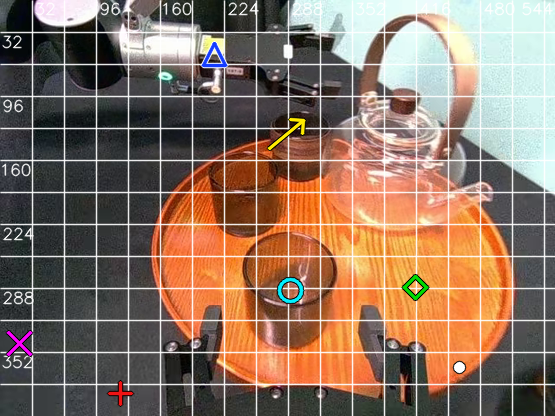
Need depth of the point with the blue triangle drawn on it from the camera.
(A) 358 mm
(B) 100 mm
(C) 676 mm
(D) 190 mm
A
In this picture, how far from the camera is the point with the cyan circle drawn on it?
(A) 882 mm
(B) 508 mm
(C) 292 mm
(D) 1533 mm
C
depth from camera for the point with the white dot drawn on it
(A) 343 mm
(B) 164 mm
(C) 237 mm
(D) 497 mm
C
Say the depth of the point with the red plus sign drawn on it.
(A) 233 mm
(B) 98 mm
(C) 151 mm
A
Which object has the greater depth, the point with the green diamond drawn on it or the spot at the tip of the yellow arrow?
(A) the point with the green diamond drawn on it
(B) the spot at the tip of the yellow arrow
B
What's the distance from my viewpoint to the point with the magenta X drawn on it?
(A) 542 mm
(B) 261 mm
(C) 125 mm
B
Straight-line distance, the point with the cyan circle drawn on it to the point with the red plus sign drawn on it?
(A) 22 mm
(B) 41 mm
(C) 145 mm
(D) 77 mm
C
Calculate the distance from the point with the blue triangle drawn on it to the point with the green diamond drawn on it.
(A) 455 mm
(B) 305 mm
B
